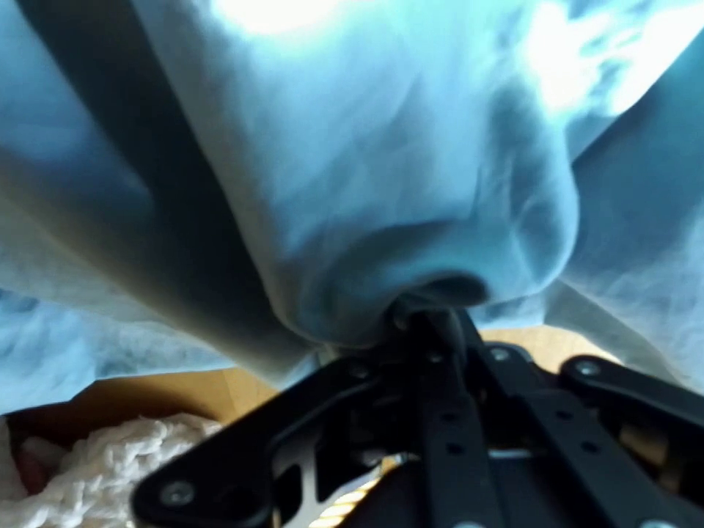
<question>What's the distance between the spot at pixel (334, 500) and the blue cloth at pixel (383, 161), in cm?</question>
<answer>Somewhere around 7.3 centimetres.</answer>
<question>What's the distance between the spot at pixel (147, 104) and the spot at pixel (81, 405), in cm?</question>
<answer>Somewhere around 14.4 centimetres.</answer>
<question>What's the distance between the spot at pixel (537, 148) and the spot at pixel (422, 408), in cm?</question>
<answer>Somewhere around 6.1 centimetres.</answer>
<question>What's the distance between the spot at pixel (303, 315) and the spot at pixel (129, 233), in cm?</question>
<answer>Somewhere around 4.8 centimetres.</answer>
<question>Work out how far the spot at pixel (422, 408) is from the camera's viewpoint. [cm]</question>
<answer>Maybe 10.0 centimetres.</answer>
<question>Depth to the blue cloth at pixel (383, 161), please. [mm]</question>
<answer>Maybe 115 millimetres.</answer>
